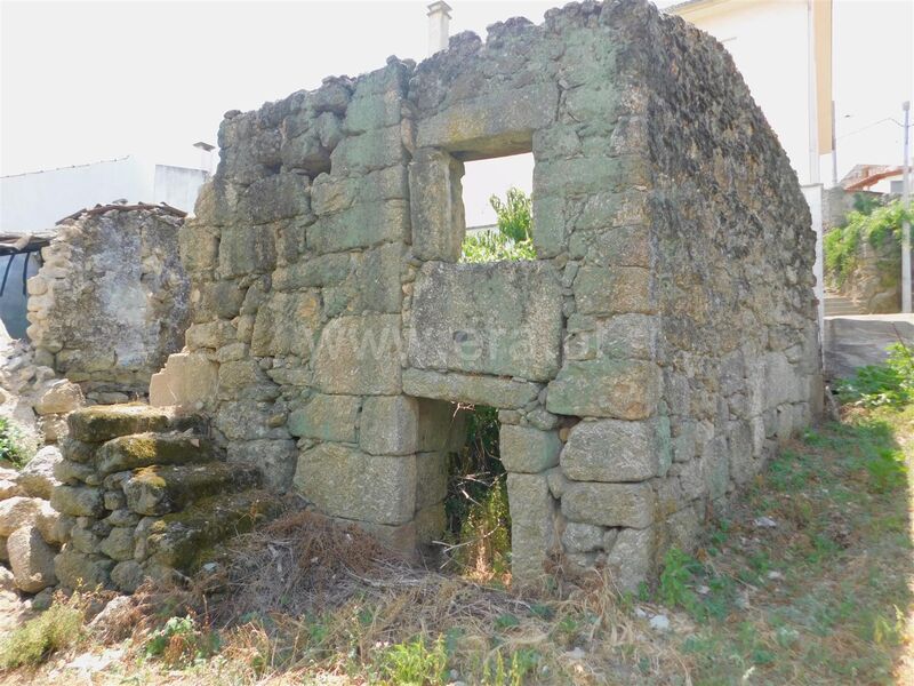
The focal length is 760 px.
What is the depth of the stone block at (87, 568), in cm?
459.0
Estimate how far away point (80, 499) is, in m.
4.703
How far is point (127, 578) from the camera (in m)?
4.363
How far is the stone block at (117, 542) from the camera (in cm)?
448.0
